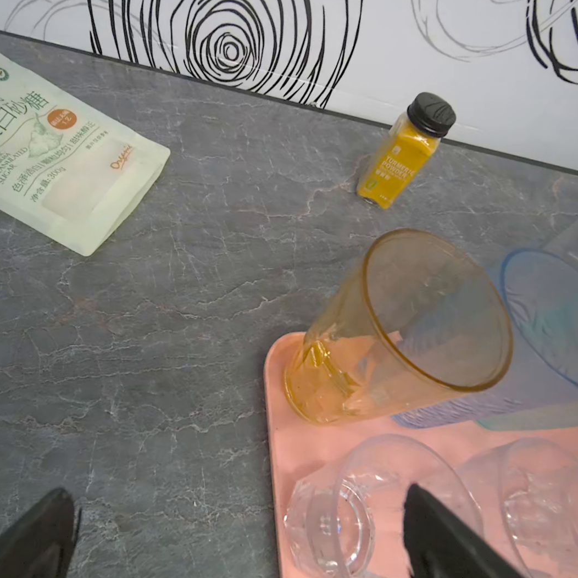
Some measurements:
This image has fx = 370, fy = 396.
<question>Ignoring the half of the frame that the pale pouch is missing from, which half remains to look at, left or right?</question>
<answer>left</answer>
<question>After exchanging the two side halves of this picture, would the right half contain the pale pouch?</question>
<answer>yes</answer>
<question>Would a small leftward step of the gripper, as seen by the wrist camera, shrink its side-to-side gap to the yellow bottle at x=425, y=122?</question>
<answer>no</answer>
